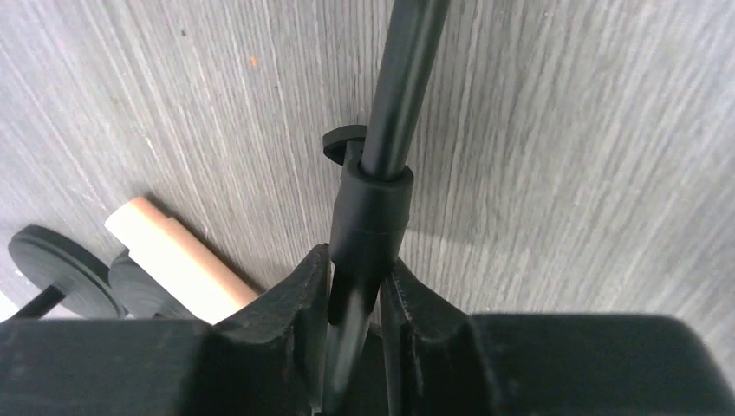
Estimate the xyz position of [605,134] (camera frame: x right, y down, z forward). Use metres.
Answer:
(0.073, -0.023, 0.112)

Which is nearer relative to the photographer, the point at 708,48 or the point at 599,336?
the point at 599,336

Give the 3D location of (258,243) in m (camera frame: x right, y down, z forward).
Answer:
(-0.058, 0.017, 0.210)

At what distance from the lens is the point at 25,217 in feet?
0.98

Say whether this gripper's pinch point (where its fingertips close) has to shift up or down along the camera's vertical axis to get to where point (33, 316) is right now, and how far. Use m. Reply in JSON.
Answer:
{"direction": "down", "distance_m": 0.069}

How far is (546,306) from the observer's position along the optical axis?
0.16 m

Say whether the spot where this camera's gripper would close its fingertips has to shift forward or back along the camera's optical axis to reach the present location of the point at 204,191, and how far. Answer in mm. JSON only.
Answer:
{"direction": "forward", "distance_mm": 47}

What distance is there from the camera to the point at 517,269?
0.16m

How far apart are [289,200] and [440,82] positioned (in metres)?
0.09

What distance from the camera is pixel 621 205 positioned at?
0.12 m

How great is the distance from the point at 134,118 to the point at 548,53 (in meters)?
0.18

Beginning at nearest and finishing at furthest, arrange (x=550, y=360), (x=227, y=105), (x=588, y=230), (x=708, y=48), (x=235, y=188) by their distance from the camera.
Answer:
(x=550, y=360), (x=708, y=48), (x=588, y=230), (x=227, y=105), (x=235, y=188)

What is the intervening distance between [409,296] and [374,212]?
0.03m

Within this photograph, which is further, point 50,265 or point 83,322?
point 50,265

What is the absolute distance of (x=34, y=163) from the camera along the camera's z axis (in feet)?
0.79

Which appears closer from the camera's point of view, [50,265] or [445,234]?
[445,234]

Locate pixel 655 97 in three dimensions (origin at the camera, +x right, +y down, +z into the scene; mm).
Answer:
(80, -31, 101)

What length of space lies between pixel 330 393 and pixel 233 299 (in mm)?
104

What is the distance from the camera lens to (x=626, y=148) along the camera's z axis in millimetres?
112

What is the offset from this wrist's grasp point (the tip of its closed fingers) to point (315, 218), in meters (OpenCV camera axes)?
(-0.020, -0.015, 0.031)

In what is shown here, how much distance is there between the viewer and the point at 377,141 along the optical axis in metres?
0.10

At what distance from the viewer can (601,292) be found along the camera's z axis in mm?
149

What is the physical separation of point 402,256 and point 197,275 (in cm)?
11.9

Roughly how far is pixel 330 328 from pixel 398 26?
0.10 m

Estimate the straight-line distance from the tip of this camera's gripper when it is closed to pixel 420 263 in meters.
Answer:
0.04

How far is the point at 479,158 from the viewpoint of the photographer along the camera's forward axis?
5.14 inches

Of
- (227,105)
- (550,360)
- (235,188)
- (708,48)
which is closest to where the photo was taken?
(550,360)
